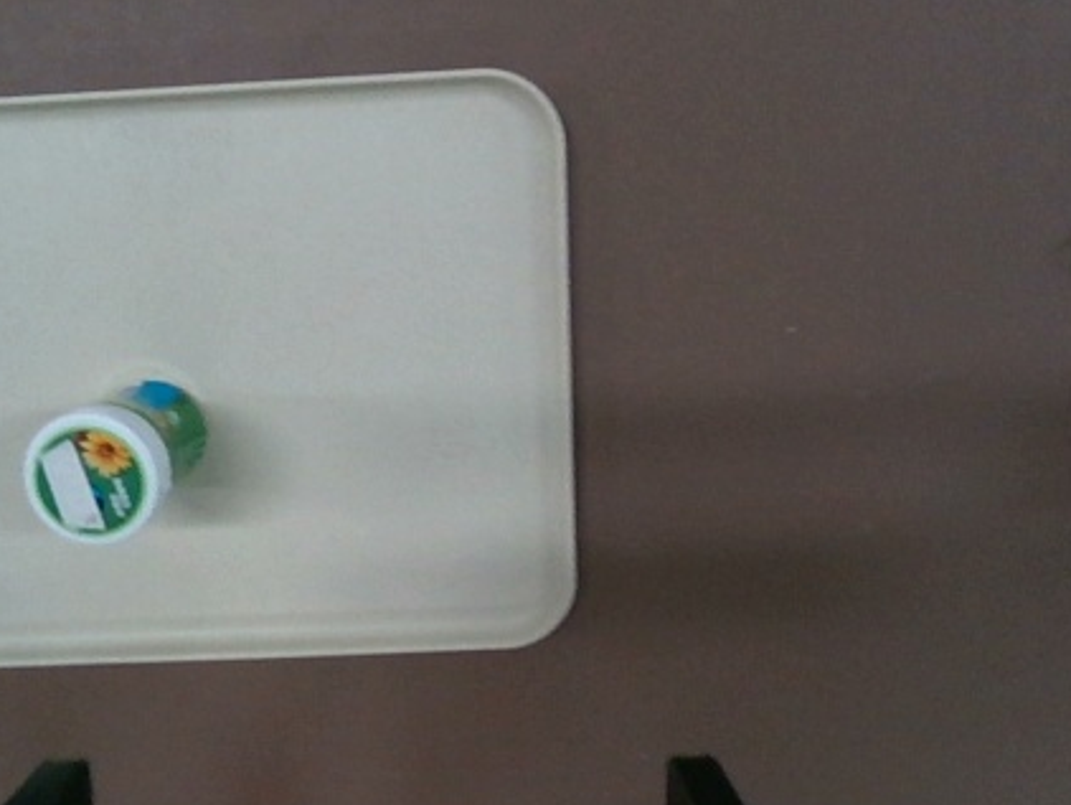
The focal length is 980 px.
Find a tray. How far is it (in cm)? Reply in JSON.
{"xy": [356, 250], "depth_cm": 43.5}
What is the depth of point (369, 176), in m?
0.428
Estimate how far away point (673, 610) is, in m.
0.474
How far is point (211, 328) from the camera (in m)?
0.444
